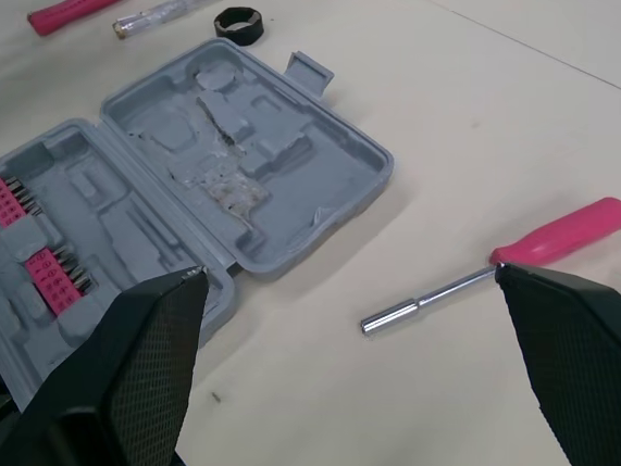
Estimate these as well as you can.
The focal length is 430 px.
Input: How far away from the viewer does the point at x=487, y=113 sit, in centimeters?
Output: 34.6 cm
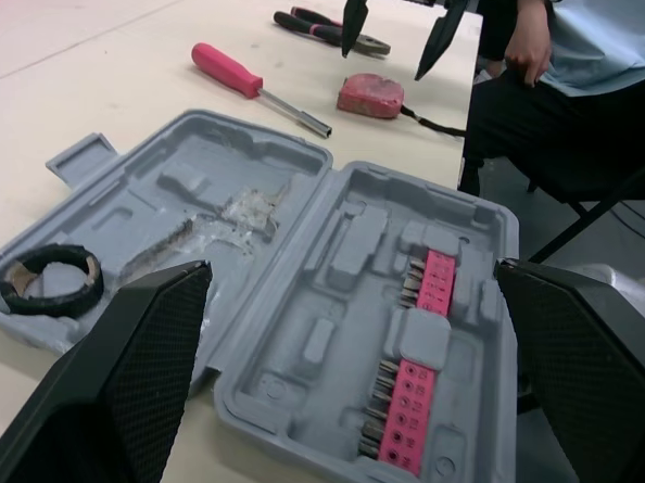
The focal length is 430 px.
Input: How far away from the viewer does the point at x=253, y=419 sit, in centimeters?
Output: 16.4 cm
